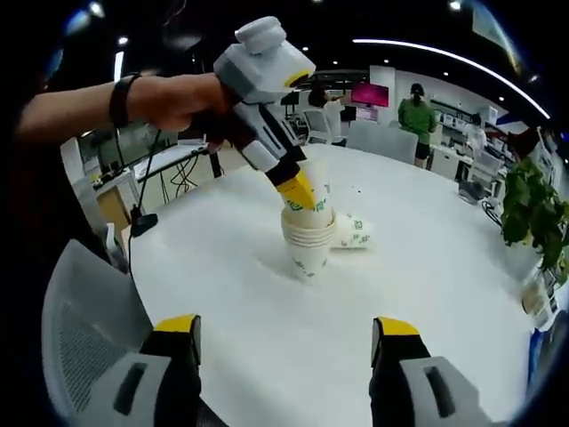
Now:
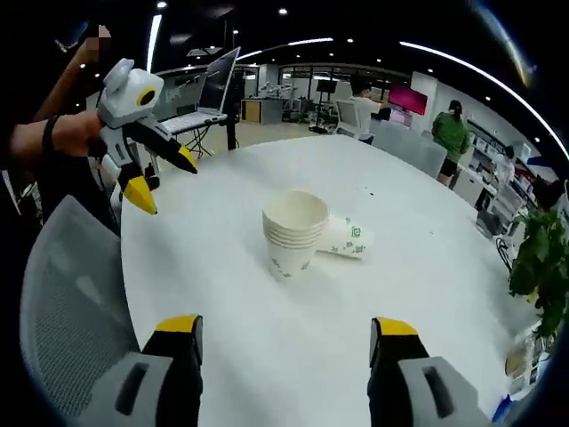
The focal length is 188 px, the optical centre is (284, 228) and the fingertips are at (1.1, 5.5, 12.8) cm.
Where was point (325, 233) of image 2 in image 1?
[334, 231]
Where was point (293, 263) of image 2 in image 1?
[316, 262]
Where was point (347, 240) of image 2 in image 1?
[353, 233]
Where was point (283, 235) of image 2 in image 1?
[304, 236]
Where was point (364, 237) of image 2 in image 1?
[365, 229]
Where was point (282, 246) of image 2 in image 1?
[305, 247]
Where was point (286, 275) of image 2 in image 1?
[310, 274]
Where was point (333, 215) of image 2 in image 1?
[339, 213]
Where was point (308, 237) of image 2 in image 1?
[326, 234]
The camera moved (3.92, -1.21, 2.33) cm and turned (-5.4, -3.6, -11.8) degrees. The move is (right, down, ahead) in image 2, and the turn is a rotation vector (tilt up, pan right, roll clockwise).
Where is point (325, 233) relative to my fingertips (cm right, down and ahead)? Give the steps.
Match in image 1: (334, 231)
Lens distortion: small
Without the rotation = (334, 231) rotated by (5.4, 3.6, 11.8) degrees = (347, 225)
Disparity in x = 347 - 325 = 22 px
Pixels from centre = 347 - 284 = 63 px
Depth = (focal length * move right - pixels from centre * move ahead) / disparity = (188 * 3.92 - 63 * 2.33) / 22 = (736.96 - 146.79) / 22 = 590.17 / 22 = 26.8 cm
Right of the camera ~ 6.0 cm
Down from the camera ~ 0.8 cm
Offset = (right, down, depth) - fingertips = (6.0, 0.8, 26.8) - (1.1, 5.5, 12.8) = (4.9, -4.7, 14.0) cm
Would closing now pinch that exact spot? no
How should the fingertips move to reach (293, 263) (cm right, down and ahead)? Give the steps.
Match in image 1: (316, 262)
Lens distortion: small
Without the rotation = (316, 262) rotated by (5.4, 3.6, 11.8) degrees = (322, 251)
Disparity in x = 322 - 293 = 29 px
Pixels from centre = 322 - 284 = 38 px
Depth = (focal length * move right - pixels from centre * move ahead) / disparity = (188 * 3.92 - 38 * 2.33) / 29 = (736.96 - 88.54) / 29 = 648.42 / 29 = 22.4 cm
Right of the camera ~ 1.1 cm
Down from the camera ~ 4.3 cm
Offset = (right, down, depth) - fingertips = (1.1, 4.3, 22.4) - (1.1, 5.5, 12.8) = (0.0, -1.2, 9.6) cm
Would closing now pinch that exact spot? no
